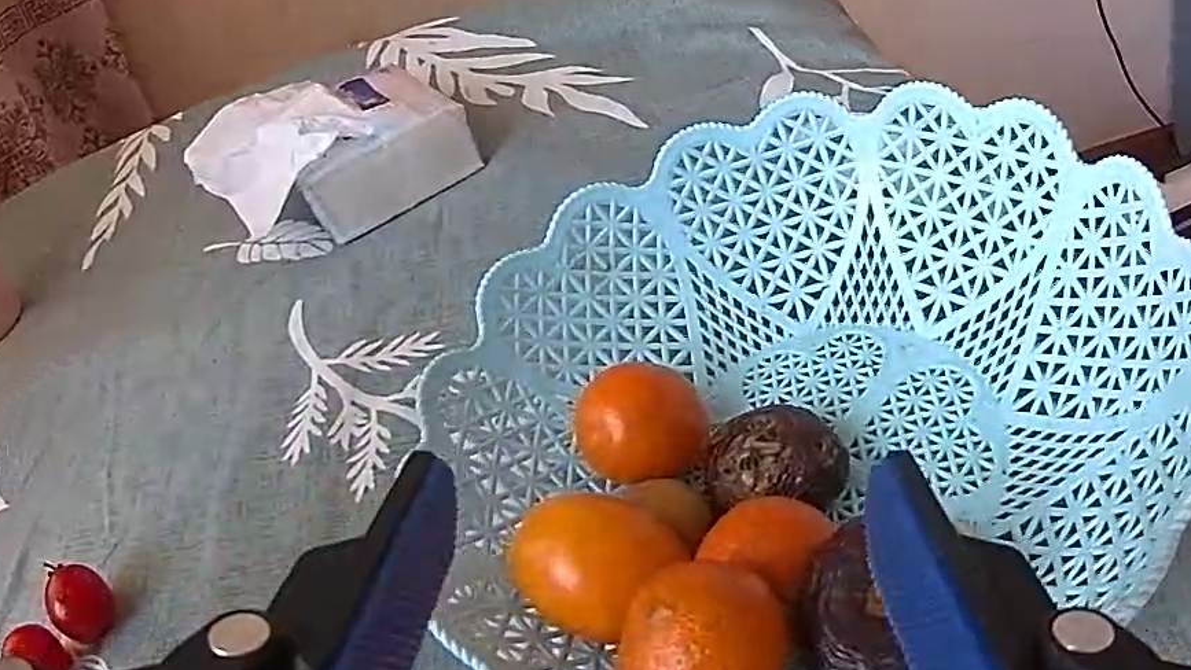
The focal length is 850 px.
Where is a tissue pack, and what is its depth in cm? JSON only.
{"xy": [414, 154], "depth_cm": 43.1}
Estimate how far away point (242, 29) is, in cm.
112.3
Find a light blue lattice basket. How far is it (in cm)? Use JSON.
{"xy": [918, 271], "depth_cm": 26.8}
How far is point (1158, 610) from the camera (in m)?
0.164
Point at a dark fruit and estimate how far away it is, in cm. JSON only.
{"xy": [856, 662], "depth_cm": 15.3}
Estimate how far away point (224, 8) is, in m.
1.103
